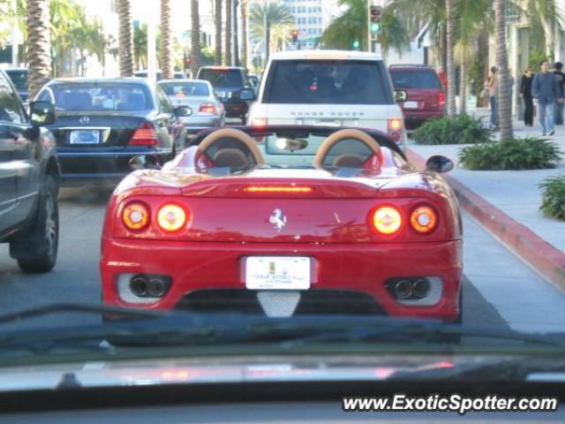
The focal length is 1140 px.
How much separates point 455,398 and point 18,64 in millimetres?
67357

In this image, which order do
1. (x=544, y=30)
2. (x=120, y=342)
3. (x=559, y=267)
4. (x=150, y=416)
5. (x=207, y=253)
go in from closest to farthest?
(x=150, y=416) < (x=120, y=342) < (x=207, y=253) < (x=559, y=267) < (x=544, y=30)

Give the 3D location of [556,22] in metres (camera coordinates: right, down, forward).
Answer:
(6.36, -4.40, 26.34)

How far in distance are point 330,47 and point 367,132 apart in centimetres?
4113

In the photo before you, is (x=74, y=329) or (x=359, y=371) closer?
(x=359, y=371)

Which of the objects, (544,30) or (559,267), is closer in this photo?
(559,267)

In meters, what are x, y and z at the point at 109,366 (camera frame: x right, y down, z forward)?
(-0.34, 0.30, 2.23)

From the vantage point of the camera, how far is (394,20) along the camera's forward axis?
134ft

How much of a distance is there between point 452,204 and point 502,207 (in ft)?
23.1

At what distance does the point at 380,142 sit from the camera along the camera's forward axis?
26.3 feet

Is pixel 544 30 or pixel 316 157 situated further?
pixel 544 30

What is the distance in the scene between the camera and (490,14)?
94.1ft

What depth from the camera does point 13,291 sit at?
28.5ft

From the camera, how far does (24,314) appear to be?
3061mm

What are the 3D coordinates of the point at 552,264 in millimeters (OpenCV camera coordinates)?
(2139, 417, 9000)

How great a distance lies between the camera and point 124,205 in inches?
234

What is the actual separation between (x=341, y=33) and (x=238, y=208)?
41.7m

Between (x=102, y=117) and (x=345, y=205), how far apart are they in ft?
29.2

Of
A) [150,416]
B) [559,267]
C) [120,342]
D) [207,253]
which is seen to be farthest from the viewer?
[559,267]

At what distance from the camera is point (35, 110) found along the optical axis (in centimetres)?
946

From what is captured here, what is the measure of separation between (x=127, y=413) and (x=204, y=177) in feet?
13.3

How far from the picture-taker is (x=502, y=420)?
83.2 inches

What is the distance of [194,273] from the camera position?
5.66 meters
